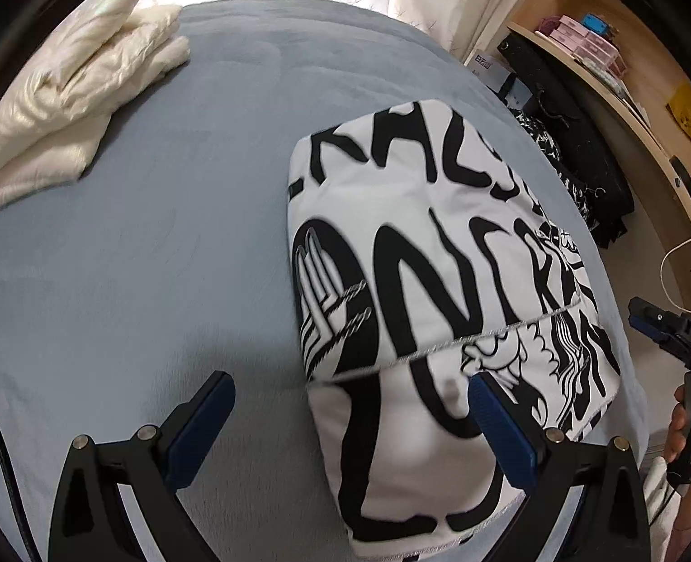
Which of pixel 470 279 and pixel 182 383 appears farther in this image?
pixel 470 279

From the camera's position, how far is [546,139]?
0.614 m

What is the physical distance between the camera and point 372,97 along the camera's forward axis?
268 mm

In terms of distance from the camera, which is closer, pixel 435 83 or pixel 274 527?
pixel 274 527

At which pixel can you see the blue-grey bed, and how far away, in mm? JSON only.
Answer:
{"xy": [177, 224], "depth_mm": 146}

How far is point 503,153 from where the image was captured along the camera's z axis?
0.313m

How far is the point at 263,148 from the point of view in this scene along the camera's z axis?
0.190m

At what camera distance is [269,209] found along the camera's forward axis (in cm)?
16.9

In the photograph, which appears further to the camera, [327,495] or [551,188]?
[551,188]

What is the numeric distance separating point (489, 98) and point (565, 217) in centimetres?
33.0

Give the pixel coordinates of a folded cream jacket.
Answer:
(73, 88)

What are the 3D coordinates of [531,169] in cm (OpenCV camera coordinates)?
(27.9, -17.3, 32.7)

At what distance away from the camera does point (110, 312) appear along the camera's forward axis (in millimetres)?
111

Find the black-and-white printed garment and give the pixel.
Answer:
(421, 241)

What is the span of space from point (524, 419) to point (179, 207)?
203 mm

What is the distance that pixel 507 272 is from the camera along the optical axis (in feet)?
0.536

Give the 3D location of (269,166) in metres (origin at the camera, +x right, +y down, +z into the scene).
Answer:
(-0.055, -0.083, 0.184)

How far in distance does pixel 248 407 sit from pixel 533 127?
99.8cm

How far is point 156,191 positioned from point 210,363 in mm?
123

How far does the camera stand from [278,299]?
145 millimetres
